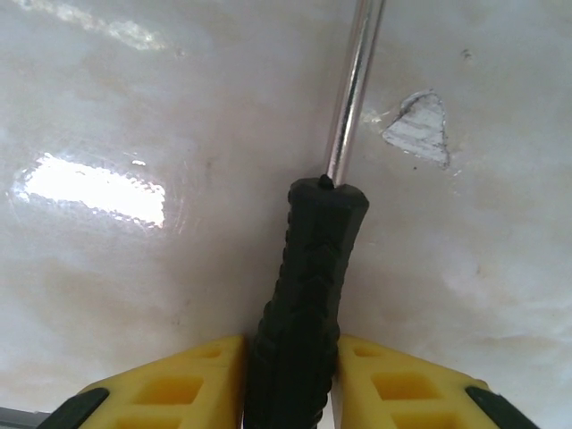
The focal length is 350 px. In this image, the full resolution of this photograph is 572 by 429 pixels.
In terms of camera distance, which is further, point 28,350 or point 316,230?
point 28,350

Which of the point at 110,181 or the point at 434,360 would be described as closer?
the point at 110,181

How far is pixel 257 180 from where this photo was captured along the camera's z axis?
7.7 centimetres

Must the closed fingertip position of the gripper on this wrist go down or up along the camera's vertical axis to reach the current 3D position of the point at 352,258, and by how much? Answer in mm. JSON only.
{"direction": "up", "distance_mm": 26}

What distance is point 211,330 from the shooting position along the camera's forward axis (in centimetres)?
9.0

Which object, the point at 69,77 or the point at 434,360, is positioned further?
the point at 434,360

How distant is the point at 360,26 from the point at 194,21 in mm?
32

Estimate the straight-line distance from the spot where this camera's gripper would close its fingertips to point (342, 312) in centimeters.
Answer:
1.8

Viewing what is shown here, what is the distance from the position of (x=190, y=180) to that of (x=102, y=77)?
0.026 meters

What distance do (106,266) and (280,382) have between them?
0.048 m

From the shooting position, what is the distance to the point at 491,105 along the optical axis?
0.074 m

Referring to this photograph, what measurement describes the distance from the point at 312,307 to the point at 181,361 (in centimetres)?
3.0

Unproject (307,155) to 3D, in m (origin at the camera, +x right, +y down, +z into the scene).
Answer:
(0.004, -0.013, 0.076)

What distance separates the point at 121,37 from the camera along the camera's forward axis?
6.6cm

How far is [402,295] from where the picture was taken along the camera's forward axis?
3.50 inches

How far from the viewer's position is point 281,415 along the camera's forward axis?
7.9 centimetres

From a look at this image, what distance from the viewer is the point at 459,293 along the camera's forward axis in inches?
3.53

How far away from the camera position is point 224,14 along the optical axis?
6.6cm

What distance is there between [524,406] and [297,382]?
0.078 metres

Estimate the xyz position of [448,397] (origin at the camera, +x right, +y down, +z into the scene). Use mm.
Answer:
(28, 31, 61)

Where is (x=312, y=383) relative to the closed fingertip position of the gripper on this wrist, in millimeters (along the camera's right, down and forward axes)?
(5, 1, -17)

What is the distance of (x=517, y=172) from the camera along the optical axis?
7.9 centimetres

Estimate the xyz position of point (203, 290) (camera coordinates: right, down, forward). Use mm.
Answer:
(-20, 18, 86)

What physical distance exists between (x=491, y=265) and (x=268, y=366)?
2.35 inches

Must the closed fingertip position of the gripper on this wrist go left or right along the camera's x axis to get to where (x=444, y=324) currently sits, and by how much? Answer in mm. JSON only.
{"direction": "right", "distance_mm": 41}
